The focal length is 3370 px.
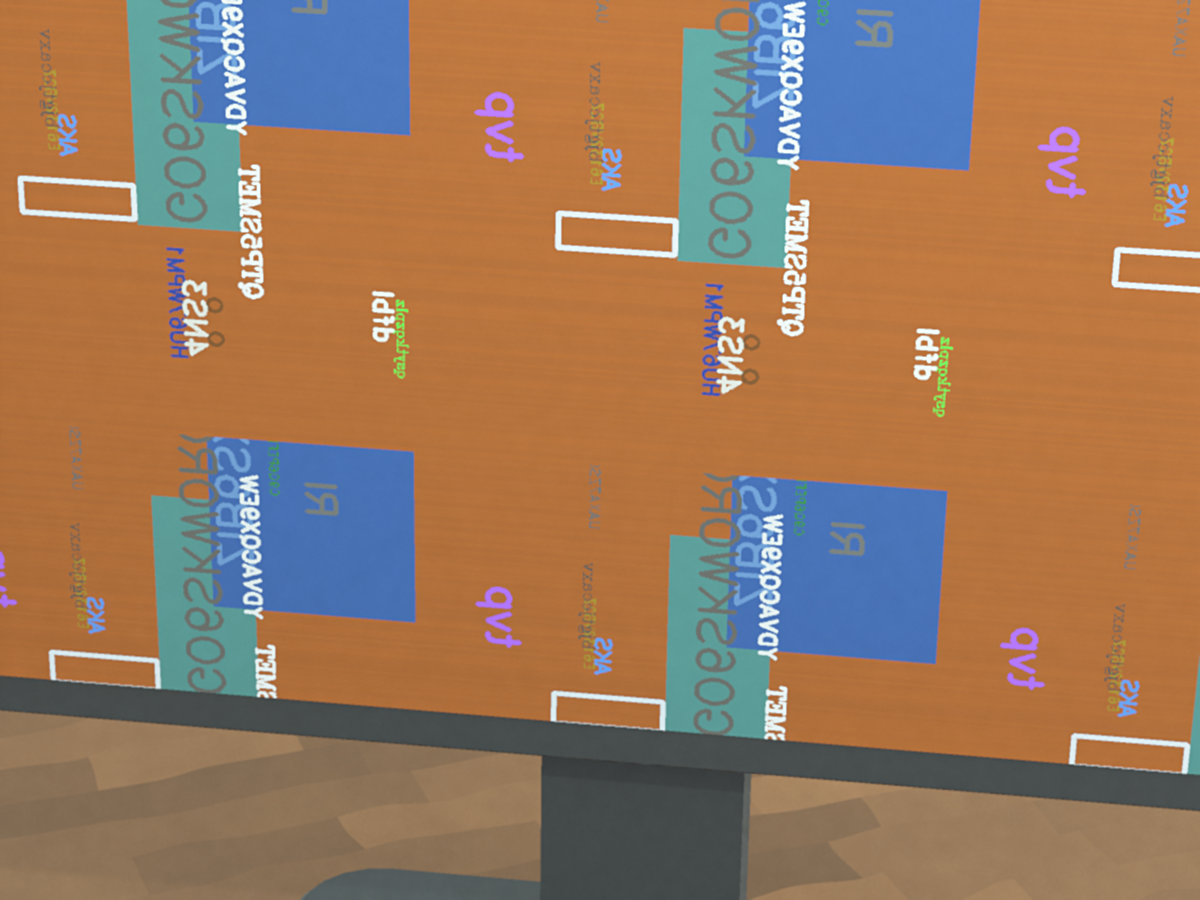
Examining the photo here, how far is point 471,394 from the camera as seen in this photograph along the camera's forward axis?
0.85m

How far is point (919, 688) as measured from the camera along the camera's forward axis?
2.856 feet

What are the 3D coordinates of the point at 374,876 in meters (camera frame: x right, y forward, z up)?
(-0.068, 1.019, -0.129)

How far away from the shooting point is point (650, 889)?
0.92 m

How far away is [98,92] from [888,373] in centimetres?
20.7

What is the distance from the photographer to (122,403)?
86.6 cm

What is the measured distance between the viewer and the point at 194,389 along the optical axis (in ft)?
2.83

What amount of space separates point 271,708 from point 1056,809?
11.68 inches

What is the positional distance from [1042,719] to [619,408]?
0.14m

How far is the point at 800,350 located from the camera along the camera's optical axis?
0.83 meters

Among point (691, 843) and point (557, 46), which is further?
point (691, 843)

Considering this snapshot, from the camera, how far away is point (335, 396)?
2.810 ft

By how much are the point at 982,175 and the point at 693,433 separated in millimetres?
100

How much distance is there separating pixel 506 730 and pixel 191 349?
0.13 metres

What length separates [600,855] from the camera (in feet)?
3.01

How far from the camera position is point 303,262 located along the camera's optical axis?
84.1 cm

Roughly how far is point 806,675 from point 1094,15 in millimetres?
193

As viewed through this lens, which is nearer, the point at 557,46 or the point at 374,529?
the point at 557,46

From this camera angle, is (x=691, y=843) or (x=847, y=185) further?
(x=691, y=843)

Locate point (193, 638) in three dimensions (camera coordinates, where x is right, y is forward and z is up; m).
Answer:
(-0.108, 0.894, -0.050)

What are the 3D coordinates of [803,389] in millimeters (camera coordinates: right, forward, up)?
(51, 838, 15)
